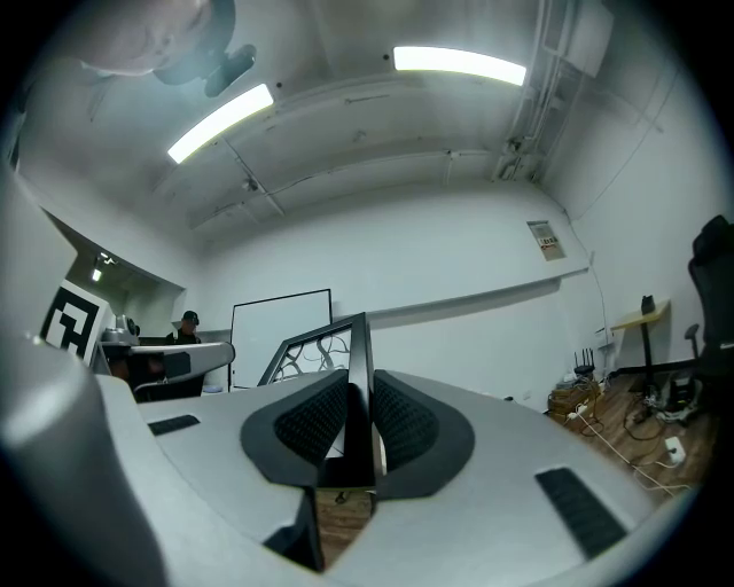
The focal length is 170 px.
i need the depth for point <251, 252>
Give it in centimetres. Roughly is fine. 208 cm
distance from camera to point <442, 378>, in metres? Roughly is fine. 1.37 m
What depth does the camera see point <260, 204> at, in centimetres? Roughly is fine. 202 cm
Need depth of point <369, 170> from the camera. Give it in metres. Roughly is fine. 1.84 m
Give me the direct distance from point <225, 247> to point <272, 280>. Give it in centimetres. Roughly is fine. 132 cm
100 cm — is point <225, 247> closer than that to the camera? no
